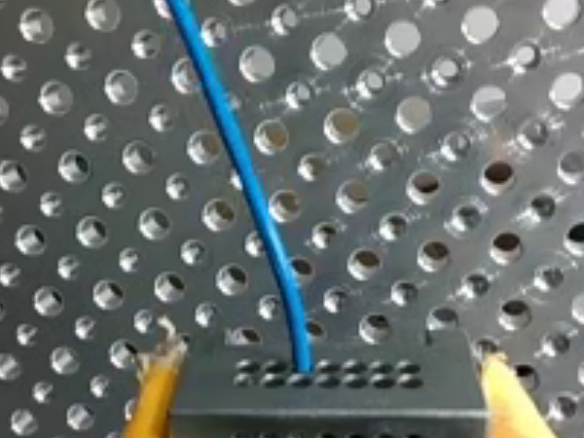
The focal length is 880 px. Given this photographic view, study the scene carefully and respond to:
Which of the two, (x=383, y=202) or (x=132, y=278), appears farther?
(x=132, y=278)

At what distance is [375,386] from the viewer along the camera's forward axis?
11.3 centimetres

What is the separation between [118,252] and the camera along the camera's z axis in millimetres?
265

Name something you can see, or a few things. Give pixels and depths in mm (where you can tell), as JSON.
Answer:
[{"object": "blue cable", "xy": [232, 141]}, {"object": "grey connector", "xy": [334, 407], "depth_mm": 108}]

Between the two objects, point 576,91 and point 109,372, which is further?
point 109,372

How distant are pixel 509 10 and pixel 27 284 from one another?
0.534ft

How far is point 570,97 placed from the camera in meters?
0.23

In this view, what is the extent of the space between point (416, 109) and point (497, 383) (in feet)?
0.41

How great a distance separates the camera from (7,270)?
0.905 ft

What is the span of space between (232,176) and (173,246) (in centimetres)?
2.9

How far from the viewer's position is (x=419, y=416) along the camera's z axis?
0.349 ft

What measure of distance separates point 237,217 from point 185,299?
1.24 inches

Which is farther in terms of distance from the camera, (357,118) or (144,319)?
(144,319)

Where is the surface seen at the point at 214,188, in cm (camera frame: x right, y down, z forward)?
(-2.2, -0.9, 25.4)

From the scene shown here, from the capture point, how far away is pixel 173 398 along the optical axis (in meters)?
0.11

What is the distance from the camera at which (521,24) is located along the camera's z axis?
8.92 inches

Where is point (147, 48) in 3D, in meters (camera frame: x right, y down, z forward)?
(-0.040, -0.047, 0.250)

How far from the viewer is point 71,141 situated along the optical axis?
0.26 meters
